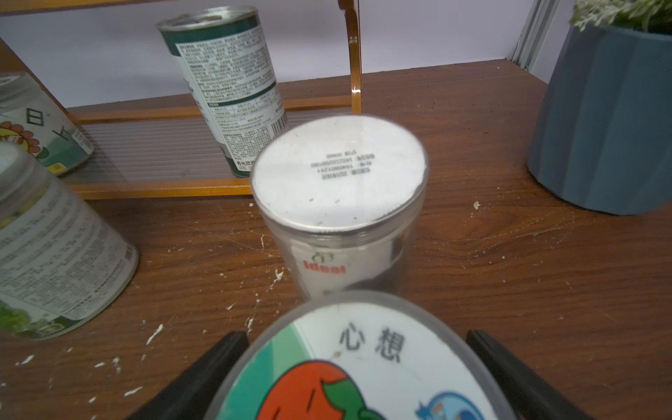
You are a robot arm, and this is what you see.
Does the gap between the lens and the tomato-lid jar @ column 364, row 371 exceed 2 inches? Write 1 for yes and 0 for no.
1
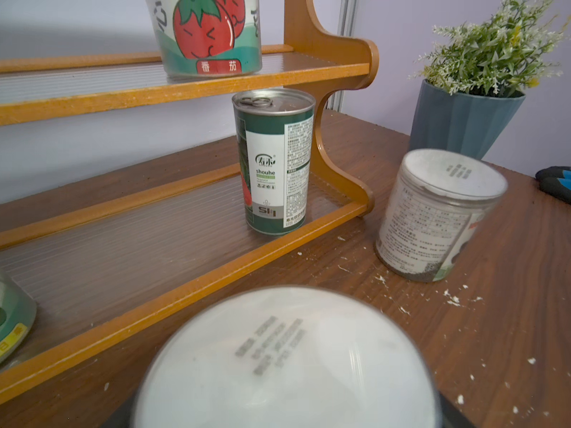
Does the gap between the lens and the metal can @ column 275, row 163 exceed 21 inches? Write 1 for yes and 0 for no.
0
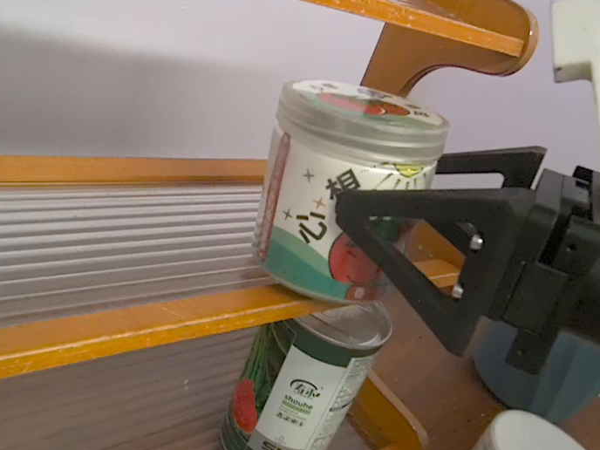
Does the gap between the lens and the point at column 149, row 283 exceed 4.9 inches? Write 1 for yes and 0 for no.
1
